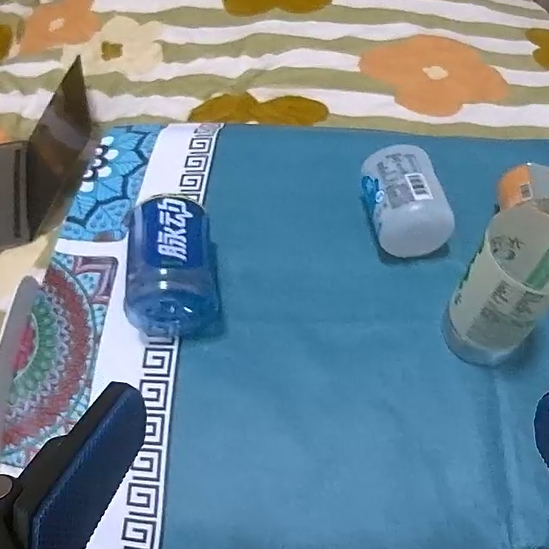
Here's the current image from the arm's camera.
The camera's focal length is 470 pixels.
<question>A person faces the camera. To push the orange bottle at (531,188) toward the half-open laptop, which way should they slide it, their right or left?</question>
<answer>right</answer>
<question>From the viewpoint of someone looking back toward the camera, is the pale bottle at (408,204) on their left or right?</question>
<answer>left</answer>
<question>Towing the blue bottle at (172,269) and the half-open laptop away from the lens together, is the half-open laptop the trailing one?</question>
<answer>no</answer>
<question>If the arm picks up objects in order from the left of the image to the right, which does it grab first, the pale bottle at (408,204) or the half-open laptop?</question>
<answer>the half-open laptop</answer>
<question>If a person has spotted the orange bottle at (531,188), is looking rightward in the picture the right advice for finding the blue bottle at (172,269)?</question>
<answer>no</answer>
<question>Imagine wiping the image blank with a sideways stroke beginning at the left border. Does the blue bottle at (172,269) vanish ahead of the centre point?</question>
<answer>yes</answer>
